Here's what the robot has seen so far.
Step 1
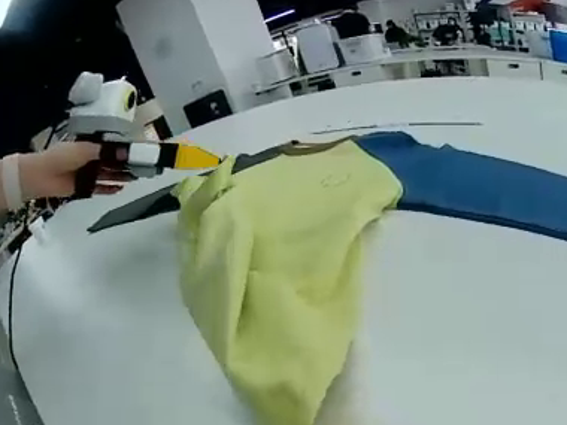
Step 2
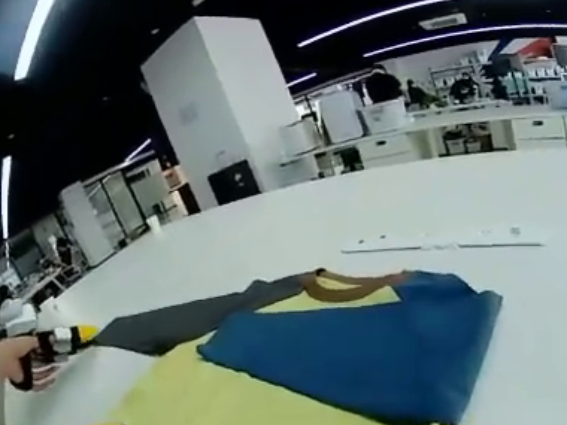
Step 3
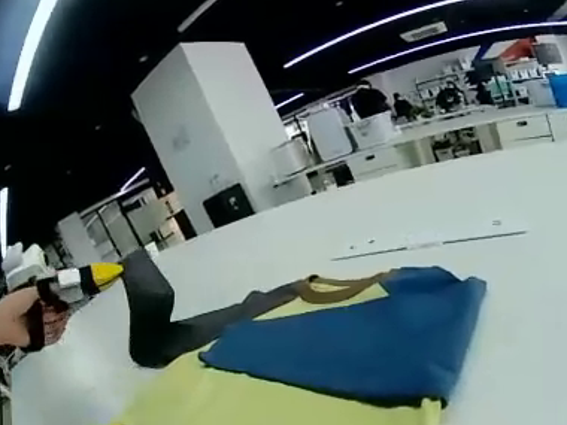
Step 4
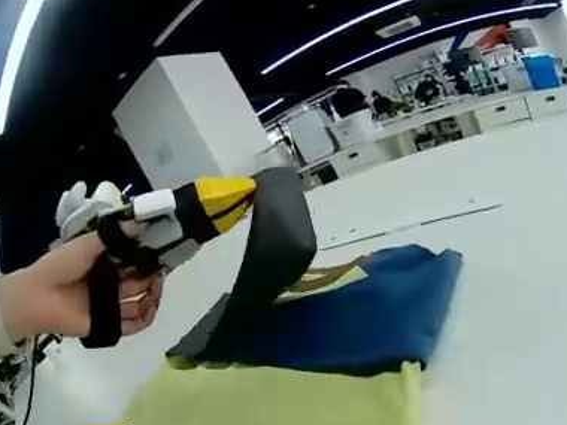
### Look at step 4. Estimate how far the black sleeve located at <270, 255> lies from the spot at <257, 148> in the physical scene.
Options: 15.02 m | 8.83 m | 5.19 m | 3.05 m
3.05 m

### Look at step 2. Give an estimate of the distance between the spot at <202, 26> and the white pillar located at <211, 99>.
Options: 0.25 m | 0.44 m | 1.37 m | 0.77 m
0.77 m

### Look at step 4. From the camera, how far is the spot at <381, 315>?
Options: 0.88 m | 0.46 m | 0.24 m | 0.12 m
0.24 m

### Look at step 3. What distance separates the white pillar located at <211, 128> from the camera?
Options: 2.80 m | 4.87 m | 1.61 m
2.80 m

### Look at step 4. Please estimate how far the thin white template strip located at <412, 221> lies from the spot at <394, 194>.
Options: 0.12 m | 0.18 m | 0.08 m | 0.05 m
0.18 m

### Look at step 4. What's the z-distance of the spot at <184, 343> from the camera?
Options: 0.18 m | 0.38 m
0.38 m

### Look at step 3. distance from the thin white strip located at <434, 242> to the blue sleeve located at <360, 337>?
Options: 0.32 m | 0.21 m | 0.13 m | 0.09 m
0.21 m

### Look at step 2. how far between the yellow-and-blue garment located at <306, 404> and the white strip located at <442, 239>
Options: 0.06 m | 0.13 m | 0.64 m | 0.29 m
0.29 m

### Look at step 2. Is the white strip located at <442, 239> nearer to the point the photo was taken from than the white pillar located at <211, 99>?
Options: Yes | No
Yes

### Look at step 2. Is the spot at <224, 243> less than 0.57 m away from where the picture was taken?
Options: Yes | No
No

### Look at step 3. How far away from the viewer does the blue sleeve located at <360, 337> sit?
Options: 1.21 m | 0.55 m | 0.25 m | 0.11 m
0.25 m

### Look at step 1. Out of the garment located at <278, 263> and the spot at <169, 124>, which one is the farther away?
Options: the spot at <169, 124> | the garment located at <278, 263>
the spot at <169, 124>

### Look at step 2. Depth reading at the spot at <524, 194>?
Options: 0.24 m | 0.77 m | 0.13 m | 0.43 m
0.43 m

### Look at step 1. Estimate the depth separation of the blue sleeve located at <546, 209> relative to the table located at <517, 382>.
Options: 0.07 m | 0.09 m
0.09 m

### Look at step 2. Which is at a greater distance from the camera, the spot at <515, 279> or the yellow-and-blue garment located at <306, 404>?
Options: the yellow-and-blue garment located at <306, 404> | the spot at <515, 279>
the spot at <515, 279>

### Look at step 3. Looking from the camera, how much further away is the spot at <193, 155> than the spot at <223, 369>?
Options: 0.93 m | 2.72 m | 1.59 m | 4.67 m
2.72 m

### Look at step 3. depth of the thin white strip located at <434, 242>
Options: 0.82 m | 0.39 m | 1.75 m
0.39 m

